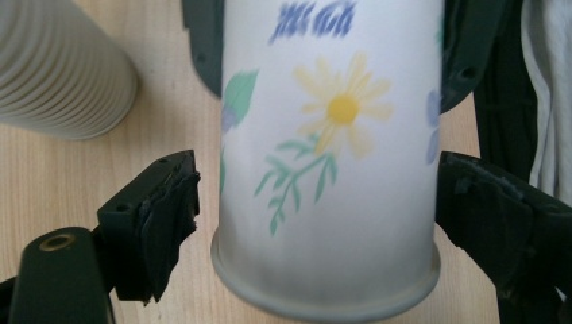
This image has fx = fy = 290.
In this picture, how far from the camera is the spot at pixel [197, 141], in inches?
7.6 inches
In this picture, how far from the camera is the spot at pixel [134, 54], in inches?
7.7 inches
In this picture, how far from the camera is the spot at pixel [518, 53], in inches?
8.1 inches
In this picture, how far from the camera is the spot at pixel [104, 223], in inches?
2.5 inches
In this picture, how far from the camera is the spot at pixel [124, 228], in inches?
2.5 inches
